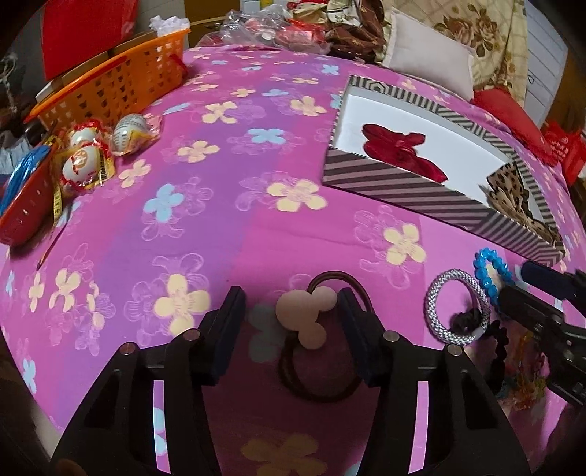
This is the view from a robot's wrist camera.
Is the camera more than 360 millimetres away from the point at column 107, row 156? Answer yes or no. no
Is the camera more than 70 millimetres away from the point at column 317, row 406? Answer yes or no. yes
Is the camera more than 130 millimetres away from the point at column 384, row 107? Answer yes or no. yes
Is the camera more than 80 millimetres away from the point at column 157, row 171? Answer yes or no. yes
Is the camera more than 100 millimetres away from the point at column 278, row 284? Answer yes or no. yes
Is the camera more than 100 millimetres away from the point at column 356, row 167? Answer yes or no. yes
